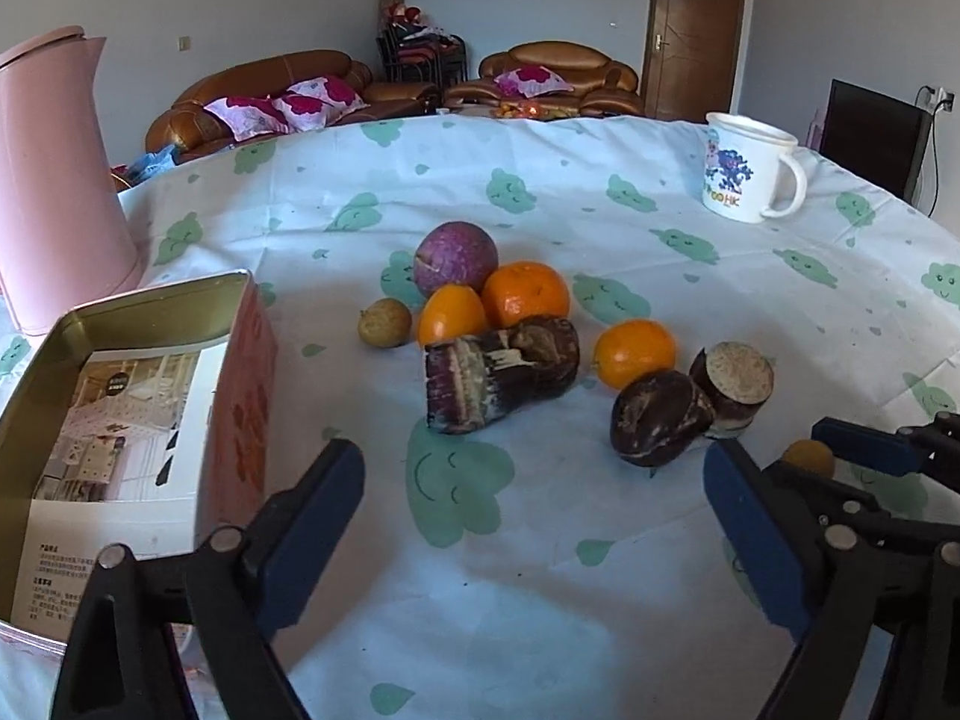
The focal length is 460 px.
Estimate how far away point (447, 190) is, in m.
0.410
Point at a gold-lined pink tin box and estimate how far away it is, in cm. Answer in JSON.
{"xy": [207, 483], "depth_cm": 11.0}
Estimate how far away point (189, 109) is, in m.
1.748
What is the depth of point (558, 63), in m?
3.352
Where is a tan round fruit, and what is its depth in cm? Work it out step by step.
Location: (386, 324)
Edge pixels: (380, 347), (390, 298)
Apparent span = √((390 - 380)² + (347 - 298)²) = 50 px
Real span ≈ 2.6 cm
Depth = focal length × real span / apparent span = 460 × 2.6 / 50 = 23.9 cm
